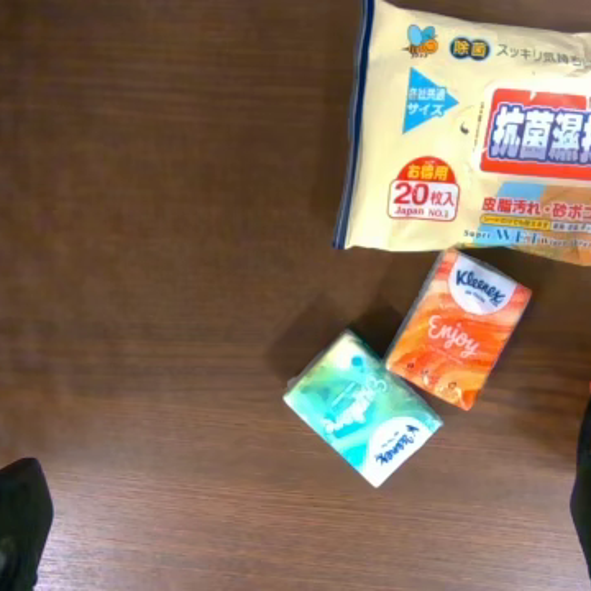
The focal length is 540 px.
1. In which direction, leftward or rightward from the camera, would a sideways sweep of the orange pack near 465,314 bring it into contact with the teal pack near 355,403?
leftward
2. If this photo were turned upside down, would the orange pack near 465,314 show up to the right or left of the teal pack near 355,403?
left
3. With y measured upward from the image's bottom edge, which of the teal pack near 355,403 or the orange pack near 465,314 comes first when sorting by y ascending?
the teal pack
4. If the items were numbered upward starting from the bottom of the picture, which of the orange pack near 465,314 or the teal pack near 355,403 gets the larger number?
the orange pack
